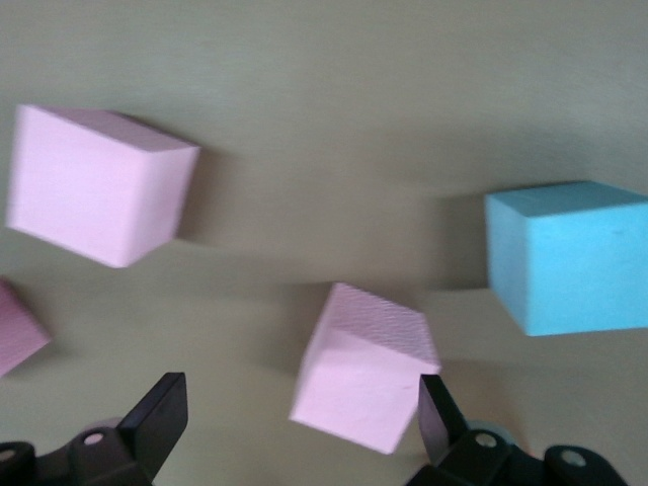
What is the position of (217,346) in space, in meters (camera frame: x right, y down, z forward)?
(-0.078, 0.070, 0.276)

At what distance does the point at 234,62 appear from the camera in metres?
0.218

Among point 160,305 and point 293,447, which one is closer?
point 160,305

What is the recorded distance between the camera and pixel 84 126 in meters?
0.179

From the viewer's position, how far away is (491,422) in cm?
27.9

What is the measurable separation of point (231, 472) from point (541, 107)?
33.7cm

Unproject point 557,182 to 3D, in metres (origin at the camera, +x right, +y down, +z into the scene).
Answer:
(0.133, -0.037, 0.225)

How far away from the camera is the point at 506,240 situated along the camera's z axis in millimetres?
204

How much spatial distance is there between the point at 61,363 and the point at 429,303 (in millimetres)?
274

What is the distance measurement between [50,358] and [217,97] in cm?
23.2

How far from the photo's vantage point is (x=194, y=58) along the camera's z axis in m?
0.219

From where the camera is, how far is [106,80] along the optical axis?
226mm

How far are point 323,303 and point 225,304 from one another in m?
0.067

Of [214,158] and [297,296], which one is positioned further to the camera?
[297,296]

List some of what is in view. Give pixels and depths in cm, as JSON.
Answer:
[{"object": "blue block", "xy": [567, 257], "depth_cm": 17.7}]

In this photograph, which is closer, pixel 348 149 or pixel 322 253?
pixel 348 149

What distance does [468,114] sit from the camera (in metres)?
0.217

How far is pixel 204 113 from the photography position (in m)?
0.228
